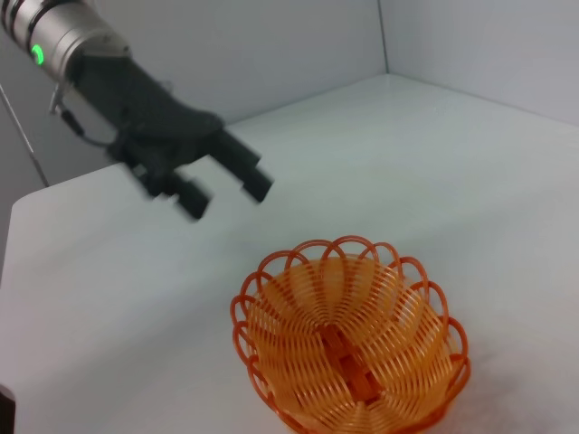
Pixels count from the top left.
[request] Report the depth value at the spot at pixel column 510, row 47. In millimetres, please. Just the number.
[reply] 585
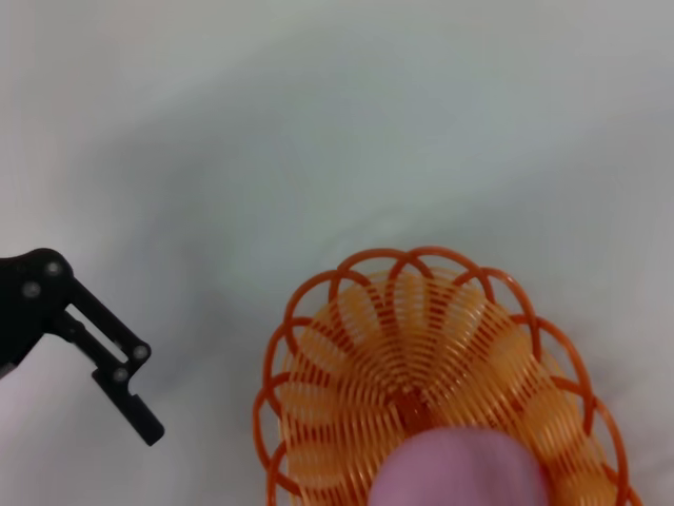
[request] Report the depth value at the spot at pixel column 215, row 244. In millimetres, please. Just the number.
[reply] 319
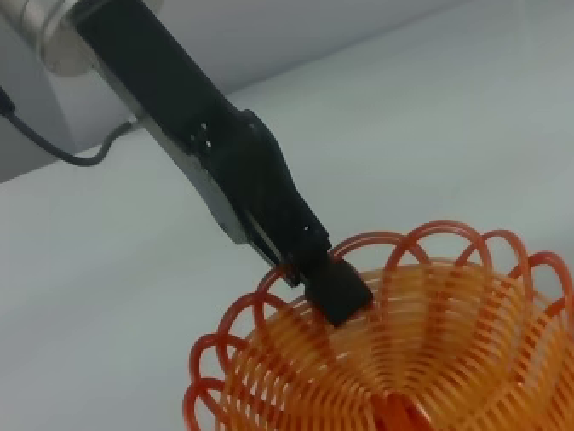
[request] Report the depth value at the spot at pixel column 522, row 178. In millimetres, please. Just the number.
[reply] 539
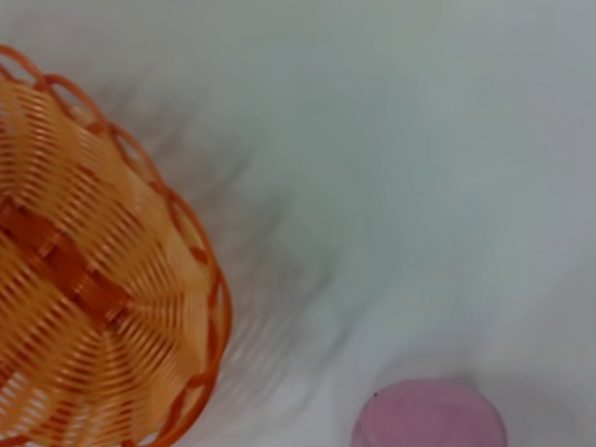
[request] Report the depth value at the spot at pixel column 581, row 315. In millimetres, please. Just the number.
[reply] 204
